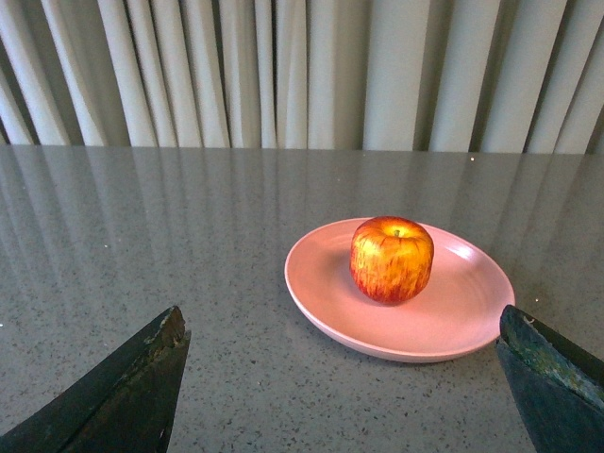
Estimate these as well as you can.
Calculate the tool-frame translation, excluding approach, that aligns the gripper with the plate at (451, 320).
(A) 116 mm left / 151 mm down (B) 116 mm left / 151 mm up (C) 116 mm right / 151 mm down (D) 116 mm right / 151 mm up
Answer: C
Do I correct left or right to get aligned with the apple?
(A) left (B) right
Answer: B
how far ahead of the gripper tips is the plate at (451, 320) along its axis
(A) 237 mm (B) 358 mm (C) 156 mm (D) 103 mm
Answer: C
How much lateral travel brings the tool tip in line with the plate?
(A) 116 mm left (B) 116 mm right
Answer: B
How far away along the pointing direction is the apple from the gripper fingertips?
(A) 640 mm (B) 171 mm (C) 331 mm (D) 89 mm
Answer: B
